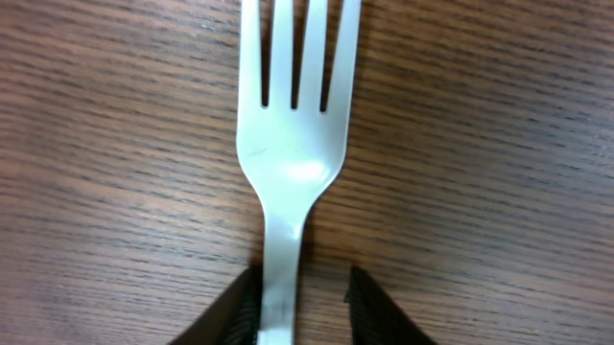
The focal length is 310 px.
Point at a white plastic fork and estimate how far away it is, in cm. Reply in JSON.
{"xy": [291, 139], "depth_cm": 7.9}
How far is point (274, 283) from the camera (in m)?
0.093
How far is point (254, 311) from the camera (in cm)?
8.6
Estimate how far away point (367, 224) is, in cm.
9.1
